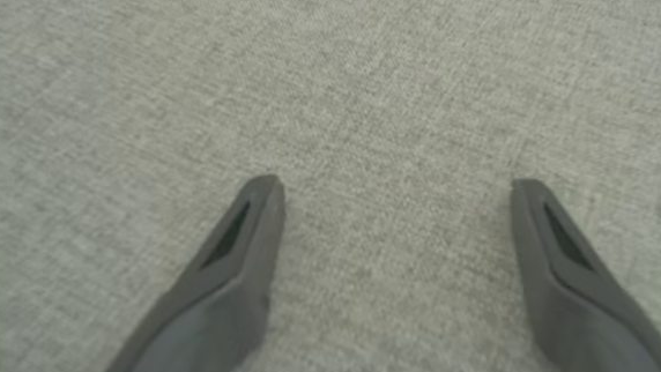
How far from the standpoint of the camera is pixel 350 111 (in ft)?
0.39

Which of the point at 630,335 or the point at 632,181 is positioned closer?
the point at 630,335

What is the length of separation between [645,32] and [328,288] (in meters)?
0.10

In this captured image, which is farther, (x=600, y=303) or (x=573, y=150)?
(x=573, y=150)

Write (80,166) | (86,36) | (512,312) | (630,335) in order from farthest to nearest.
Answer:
(86,36), (80,166), (512,312), (630,335)

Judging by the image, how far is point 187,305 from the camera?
80 mm

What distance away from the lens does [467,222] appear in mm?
101

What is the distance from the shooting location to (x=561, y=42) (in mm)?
132

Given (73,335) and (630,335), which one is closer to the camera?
(630,335)

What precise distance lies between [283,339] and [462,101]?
62mm

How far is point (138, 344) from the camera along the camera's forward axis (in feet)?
0.24

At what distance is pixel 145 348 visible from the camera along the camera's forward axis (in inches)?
2.91

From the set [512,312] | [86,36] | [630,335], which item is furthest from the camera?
[86,36]

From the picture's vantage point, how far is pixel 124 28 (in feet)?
0.45

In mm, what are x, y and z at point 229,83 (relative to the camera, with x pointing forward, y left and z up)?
(124, 21, 22)

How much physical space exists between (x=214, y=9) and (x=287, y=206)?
0.06 m

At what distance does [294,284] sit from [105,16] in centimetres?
8.7

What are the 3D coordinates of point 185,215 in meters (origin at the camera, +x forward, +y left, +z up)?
(0.104, 0.025, -0.005)

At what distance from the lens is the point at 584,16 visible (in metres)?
0.14

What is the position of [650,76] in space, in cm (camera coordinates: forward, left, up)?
(12.5, -7.4, 2.5)

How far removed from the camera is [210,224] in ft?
0.34

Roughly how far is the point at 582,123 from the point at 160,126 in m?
0.09
